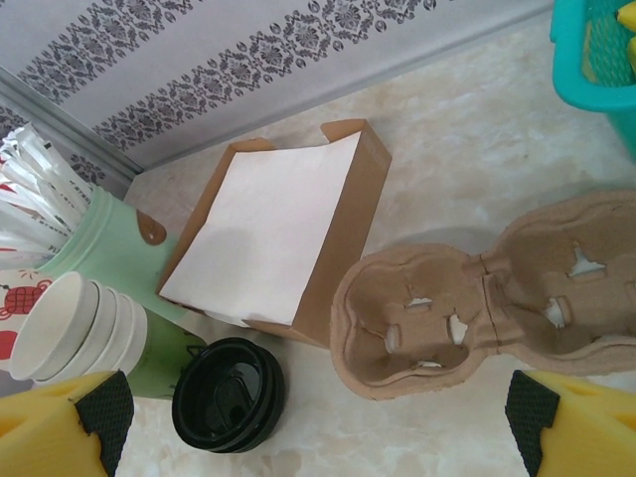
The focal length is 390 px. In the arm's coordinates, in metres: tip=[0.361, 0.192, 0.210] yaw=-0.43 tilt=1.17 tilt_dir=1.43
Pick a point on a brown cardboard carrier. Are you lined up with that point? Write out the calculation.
Brown cardboard carrier: at (498, 290)
Where the gripper would land if lowered straight down: (509, 469)
Gap right in the image ≈ 0.026 m, after correcting for the viewing angle (in raw pixels, the point is left of the landing spot)
Gap up in the image ≈ 0.094 m
Image right, in the arm's axes = (cos(yaw), sin(yaw)) = (cos(-0.43), sin(-0.43)) = (0.909, -0.417)
Image up, in the arm's axes = (-sin(yaw), cos(yaw)) = (0.417, 0.909)
Move = gap right * image right + gap up * image up = 0.026 * (0.909, -0.417) + 0.094 * (0.417, 0.909) = (0.063, 0.075) m
Goal = tip + move = (0.361, 0.192) + (0.063, 0.075) = (0.424, 0.267) m
Length of the move = sqrt(0.063^2 + 0.075^2) = 0.098 m
Lined up (within 0.02 m)? 0.098 >= 0.02, so no
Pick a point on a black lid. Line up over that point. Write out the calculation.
Black lid: at (229, 399)
Where the gripper would land if lowered straight down: (509, 469)
Gap right in the image ≈ -0.200 m
Gap up in the image ≈ 0.060 m
Image right, in the arm's axes = (cos(yaw), sin(yaw)) = (cos(-0.43), sin(-0.43)) = (0.909, -0.417)
Image up, in the arm's axes = (-sin(yaw), cos(yaw)) = (0.417, 0.909)
Move = gap right * image right + gap up * image up = -0.200 * (0.909, -0.417) + 0.060 * (0.417, 0.909) = (-0.157, 0.138) m
Goal = tip + move = (0.361, 0.192) + (-0.157, 0.138) = (0.204, 0.330) m
Length of the move = sqrt((-0.157)^2 + 0.138^2) = 0.209 m
Already lined up (within 0.02 m)? 0.209 >= 0.02, so no
